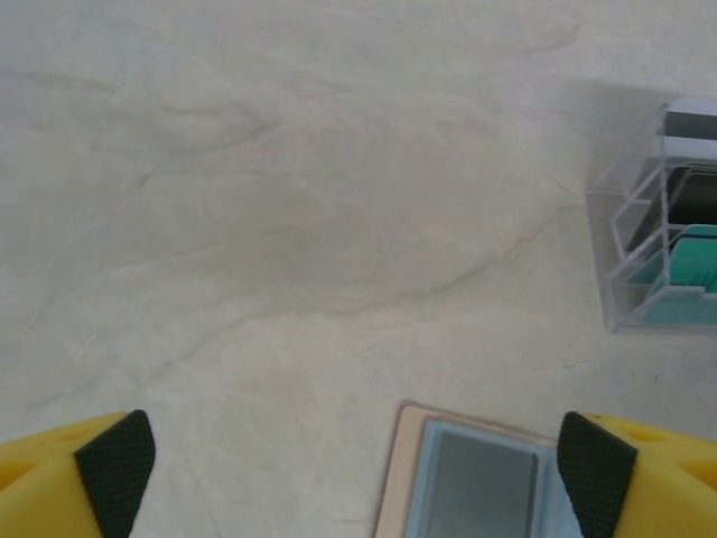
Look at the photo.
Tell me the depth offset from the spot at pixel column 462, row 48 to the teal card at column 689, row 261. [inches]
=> -2.5 inches.
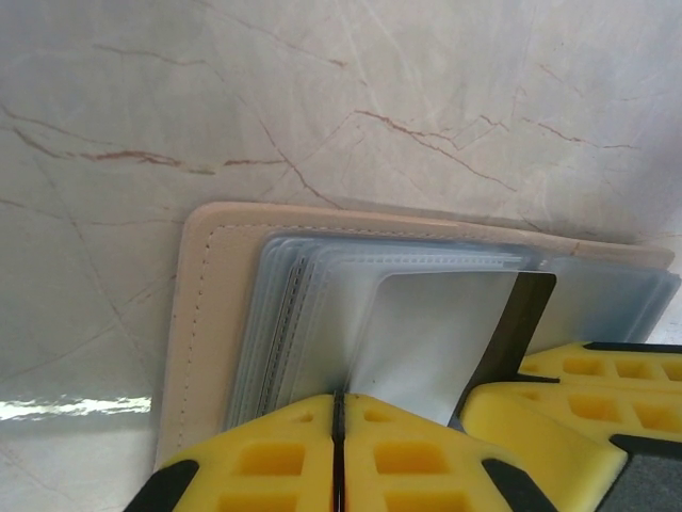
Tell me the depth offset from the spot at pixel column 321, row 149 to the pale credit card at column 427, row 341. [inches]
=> 1.2 inches.
